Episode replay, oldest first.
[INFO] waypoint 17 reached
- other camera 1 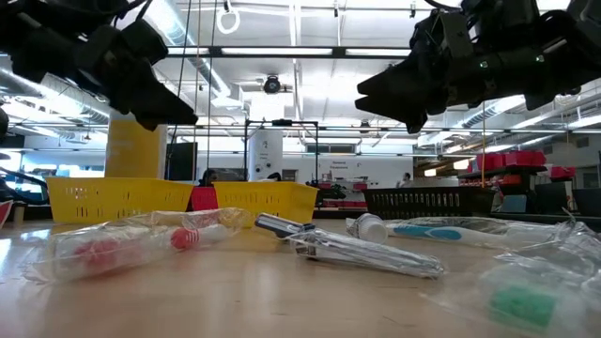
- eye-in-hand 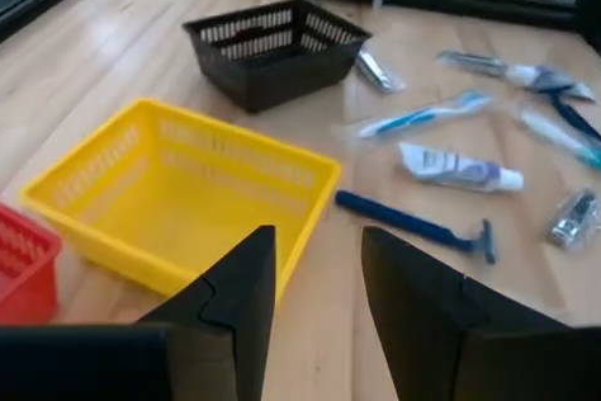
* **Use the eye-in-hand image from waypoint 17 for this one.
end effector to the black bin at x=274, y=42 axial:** 15.3 inches
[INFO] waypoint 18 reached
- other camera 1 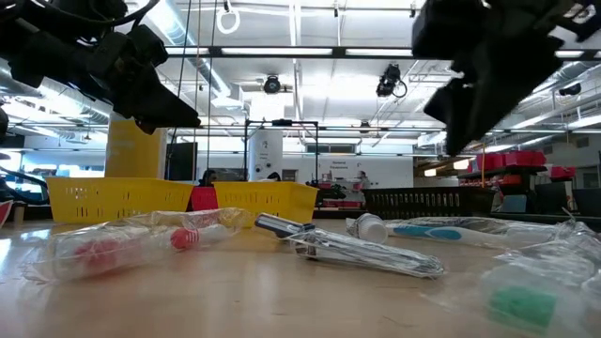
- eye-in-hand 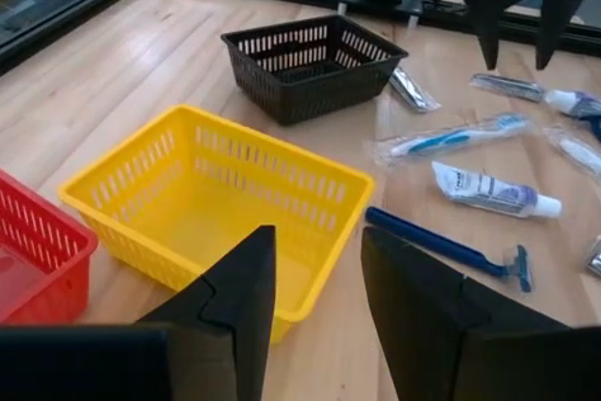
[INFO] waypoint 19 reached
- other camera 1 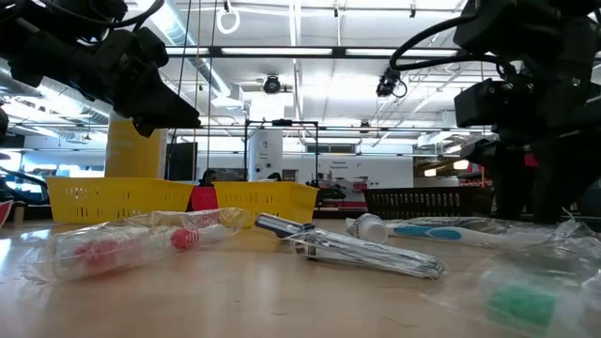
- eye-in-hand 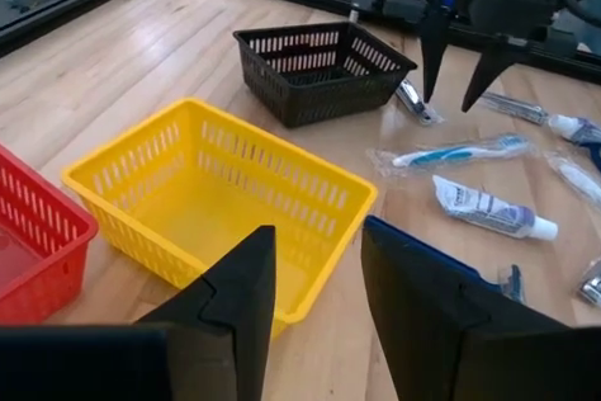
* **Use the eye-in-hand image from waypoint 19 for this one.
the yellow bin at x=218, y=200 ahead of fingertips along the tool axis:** 7.1 inches
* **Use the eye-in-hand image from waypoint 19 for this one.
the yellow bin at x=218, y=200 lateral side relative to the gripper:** left
